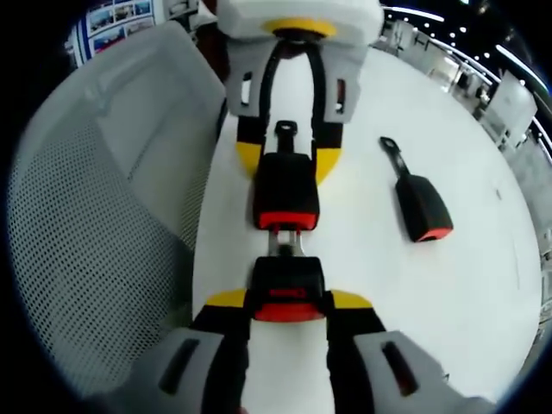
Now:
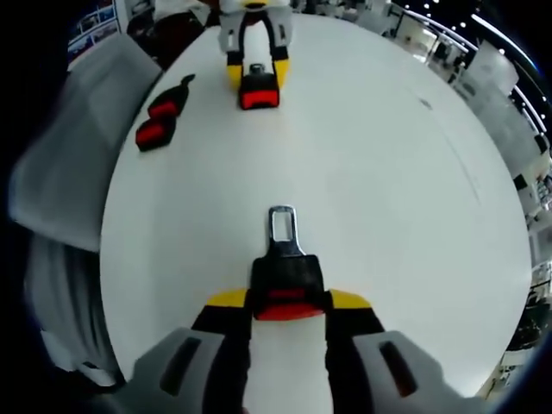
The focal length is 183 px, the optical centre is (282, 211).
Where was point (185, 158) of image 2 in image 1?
hidden
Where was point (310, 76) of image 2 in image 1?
[435, 168]
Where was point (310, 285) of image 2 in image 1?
on the gripper
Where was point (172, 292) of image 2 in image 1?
out of view
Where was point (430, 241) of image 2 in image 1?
out of view
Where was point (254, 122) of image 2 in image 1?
[419, 260]
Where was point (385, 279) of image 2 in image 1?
out of view
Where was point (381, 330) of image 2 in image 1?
on the gripper
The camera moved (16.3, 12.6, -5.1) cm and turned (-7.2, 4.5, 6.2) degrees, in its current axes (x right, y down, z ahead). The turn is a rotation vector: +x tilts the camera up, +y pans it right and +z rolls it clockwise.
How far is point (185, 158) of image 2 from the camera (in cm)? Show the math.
Match in image 1: hidden, so can't triangulate
Depth by eye ~ 18.1 cm
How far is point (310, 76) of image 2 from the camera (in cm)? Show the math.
Match in image 1: (435, 168)
Lens distortion: too large to triangulate
Depth by eye ~ 26.0 cm
